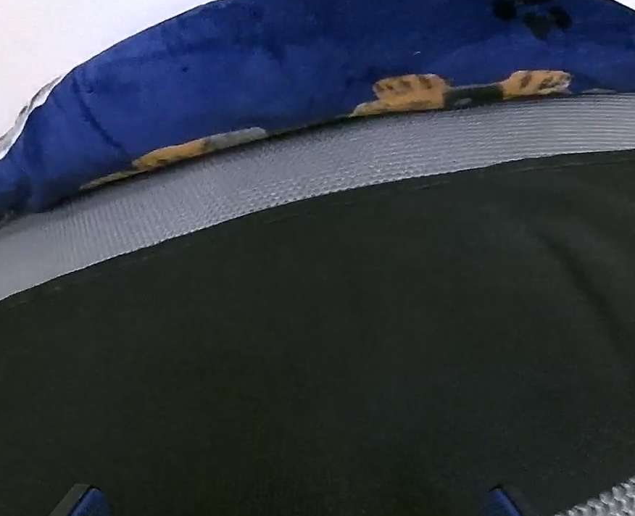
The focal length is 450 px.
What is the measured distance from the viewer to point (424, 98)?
0.983 feet

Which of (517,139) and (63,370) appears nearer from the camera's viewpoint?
(63,370)

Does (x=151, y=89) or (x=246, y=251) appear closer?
(x=246, y=251)

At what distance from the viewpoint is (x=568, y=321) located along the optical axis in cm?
16.6

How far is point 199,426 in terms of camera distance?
17.1 centimetres

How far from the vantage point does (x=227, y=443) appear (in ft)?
0.534

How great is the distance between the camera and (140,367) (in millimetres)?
203

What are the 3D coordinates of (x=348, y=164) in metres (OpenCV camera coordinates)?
(0.020, -0.062, 0.288)

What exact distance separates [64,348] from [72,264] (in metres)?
0.087

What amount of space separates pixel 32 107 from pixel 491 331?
38.1cm

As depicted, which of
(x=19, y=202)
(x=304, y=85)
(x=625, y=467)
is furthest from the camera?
(x=19, y=202)

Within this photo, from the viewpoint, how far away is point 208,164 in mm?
338

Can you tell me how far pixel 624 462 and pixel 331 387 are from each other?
11.8 cm

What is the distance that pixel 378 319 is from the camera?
19.0 cm

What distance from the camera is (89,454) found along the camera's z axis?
171 mm

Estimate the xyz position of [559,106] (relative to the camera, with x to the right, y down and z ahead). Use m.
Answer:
(0.181, -0.124, 0.292)

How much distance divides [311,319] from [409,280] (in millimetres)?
49

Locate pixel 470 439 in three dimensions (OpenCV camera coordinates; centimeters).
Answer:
(5.5, 6.1, 14.2)

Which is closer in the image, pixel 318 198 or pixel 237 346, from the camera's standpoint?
pixel 237 346

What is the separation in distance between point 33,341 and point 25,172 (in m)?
0.170

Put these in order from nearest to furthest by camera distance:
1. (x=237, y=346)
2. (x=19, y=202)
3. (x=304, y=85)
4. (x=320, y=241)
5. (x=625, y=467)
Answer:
(x=625, y=467) < (x=237, y=346) < (x=320, y=241) < (x=304, y=85) < (x=19, y=202)

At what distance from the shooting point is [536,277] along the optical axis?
7.33 inches

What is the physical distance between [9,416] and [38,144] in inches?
8.82
